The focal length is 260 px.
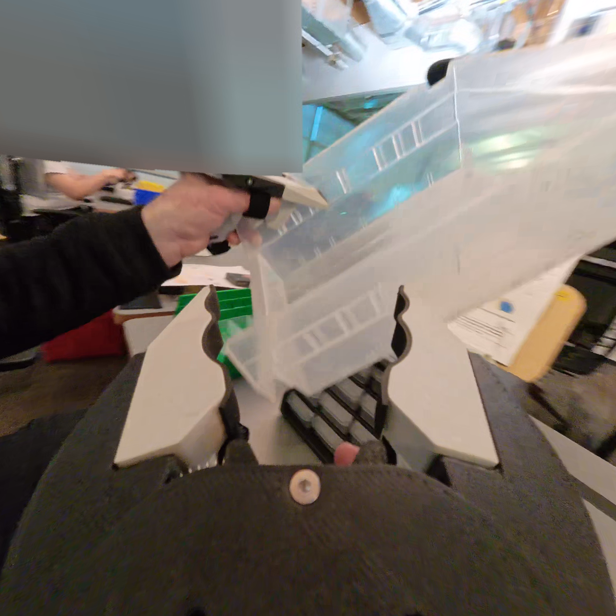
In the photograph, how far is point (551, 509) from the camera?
0.164 ft

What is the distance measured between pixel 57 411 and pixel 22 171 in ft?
4.09

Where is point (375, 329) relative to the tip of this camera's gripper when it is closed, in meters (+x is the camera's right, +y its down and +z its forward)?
(0.045, 0.029, 0.021)

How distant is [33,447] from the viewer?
33.1 cm

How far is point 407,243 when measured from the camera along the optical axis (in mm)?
153

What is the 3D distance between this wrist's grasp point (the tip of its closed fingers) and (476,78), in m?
0.29

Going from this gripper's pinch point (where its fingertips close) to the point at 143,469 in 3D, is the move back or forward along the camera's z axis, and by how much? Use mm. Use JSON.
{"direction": "back", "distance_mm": 97}

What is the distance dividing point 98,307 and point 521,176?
0.38 meters

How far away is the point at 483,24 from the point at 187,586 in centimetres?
430.1

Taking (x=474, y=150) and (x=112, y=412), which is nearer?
(x=112, y=412)

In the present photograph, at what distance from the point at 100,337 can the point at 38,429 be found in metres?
1.21

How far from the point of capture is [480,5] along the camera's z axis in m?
2.27

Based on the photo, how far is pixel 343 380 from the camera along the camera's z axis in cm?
34.7

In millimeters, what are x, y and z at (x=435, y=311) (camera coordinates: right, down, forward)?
(86, 2, 174)

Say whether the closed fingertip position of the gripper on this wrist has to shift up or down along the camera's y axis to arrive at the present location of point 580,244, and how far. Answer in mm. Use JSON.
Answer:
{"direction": "up", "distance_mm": 24}

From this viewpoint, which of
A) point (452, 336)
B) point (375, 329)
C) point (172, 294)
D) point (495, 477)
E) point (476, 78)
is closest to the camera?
point (495, 477)

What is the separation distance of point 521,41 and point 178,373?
447.4 cm

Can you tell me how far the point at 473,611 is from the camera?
1.44 inches

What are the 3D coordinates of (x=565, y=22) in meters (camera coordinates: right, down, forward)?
(2.110, -2.336, 2.115)

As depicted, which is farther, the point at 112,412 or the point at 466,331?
the point at 466,331

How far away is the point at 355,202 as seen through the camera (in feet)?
1.03

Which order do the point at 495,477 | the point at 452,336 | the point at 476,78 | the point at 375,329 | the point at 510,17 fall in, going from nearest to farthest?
the point at 495,477 < the point at 452,336 < the point at 375,329 < the point at 476,78 < the point at 510,17

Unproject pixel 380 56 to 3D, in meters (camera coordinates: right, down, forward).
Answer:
(0.889, -3.103, 3.190)

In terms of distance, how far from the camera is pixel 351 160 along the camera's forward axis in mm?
293

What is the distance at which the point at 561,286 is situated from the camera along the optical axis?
1.643 ft

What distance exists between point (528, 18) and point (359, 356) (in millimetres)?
4270

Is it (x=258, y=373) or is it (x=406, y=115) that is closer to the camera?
(x=258, y=373)
